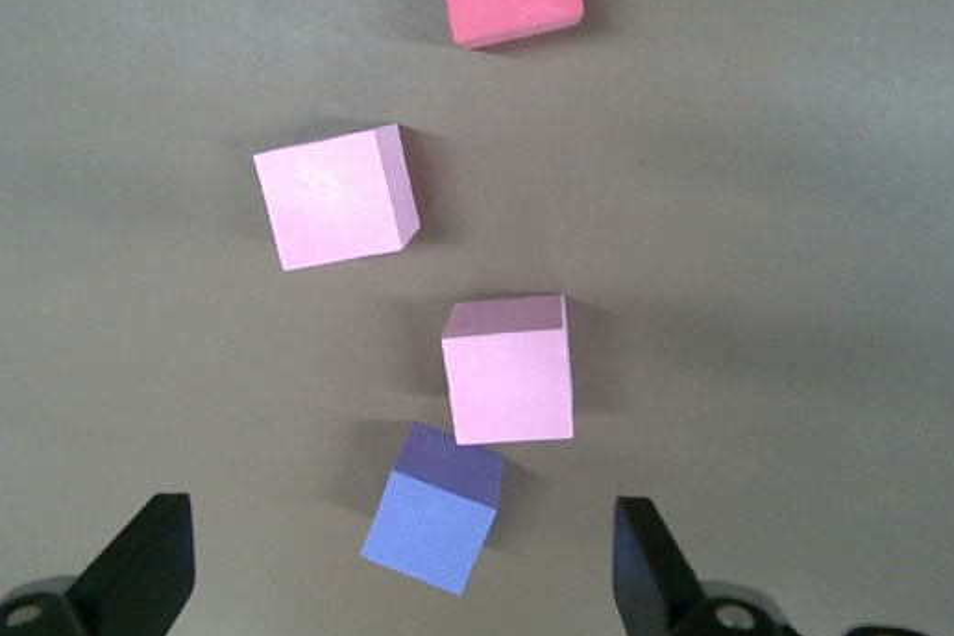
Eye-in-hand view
[request] If a scanner read this picture from top to bottom, which of the cube located at 439,503 or the placed pink block located at 505,346 would get scanned first?
[reply] the placed pink block
[request] If fog creeps into the image from the bottom edge, which of the placed pink block located at 505,346 or the cube located at 439,503 is swallowed first?
[reply] the cube
